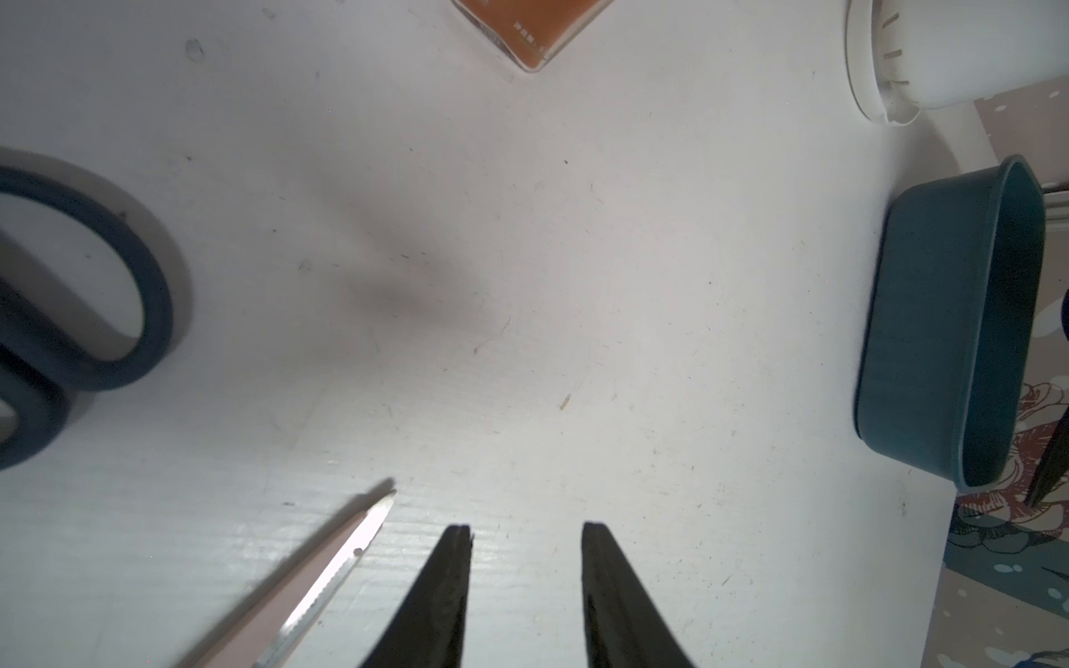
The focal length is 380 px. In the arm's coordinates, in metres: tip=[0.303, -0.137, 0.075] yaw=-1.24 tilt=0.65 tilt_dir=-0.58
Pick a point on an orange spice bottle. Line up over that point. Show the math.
Orange spice bottle: pixel (532, 29)
Where the gripper would land: (446, 449)
Error right in the picture ≈ 0.026 m
Error up in the picture ≈ 0.143 m
Picture right, in the arm's axes = (cos(yaw), sin(yaw)) = (cos(-1.24), sin(-1.24)) = (0.325, -0.946)
Picture up, in the arm's axes = (-sin(yaw), cos(yaw)) = (0.946, 0.325)
Move = error right × picture right + error up × picture up = 0.026 × (0.325, -0.946) + 0.143 × (0.946, 0.325) = (0.144, 0.022) m
Target = tip + move = (0.303, -0.137) + (0.144, 0.022) = (0.447, -0.115) m
Length of the move = √(0.144² + 0.022²) = 0.146 m
Lined up before moving (within 0.02 m)? 0.146 ≥ 0.02, so no
